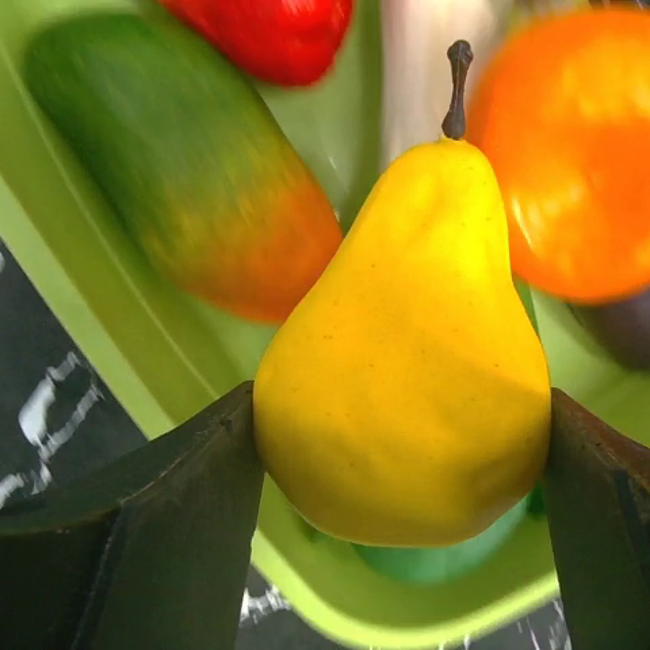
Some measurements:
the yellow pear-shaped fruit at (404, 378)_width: 62 mm
